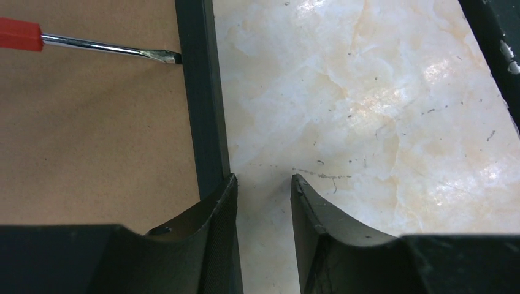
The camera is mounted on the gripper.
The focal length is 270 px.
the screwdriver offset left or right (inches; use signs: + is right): -3
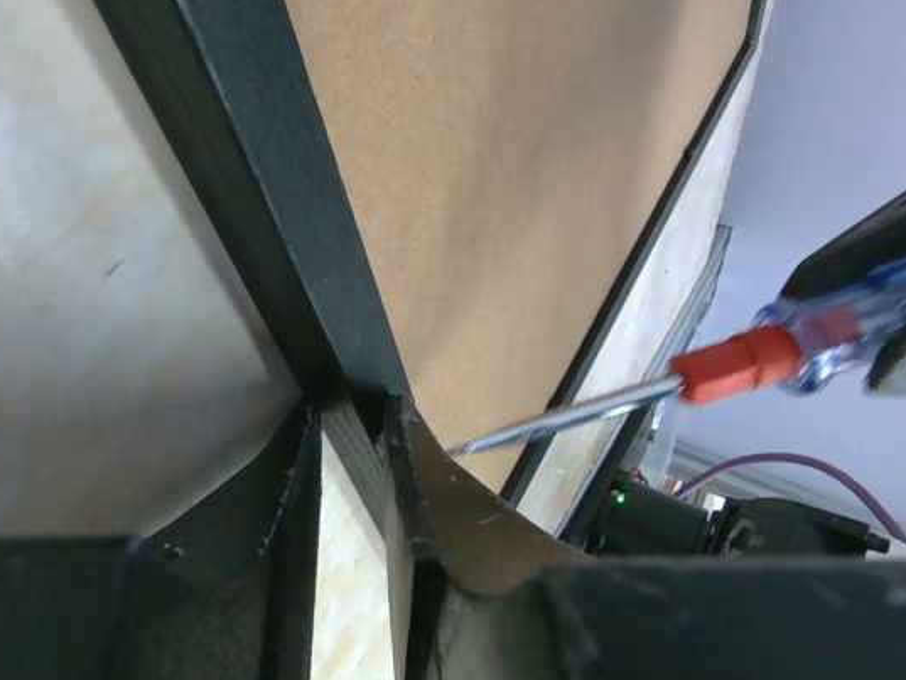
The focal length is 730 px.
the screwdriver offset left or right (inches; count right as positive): 4
